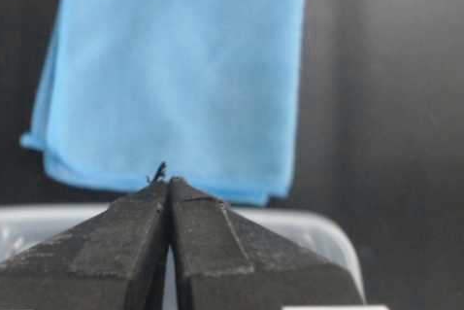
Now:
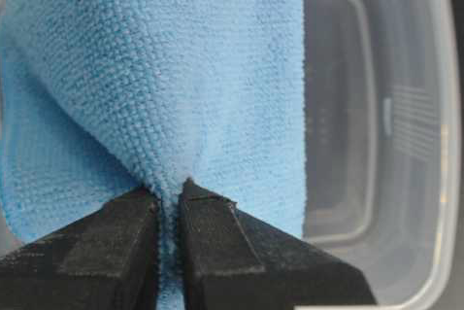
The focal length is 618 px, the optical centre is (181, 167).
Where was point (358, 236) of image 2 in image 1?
out of view
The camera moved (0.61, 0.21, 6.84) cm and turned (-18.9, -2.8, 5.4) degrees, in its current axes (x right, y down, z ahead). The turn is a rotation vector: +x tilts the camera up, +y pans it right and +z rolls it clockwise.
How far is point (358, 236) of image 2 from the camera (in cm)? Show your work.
Match in image 1: out of view, so can't triangulate
Depth by eye ≈ 29.4 cm
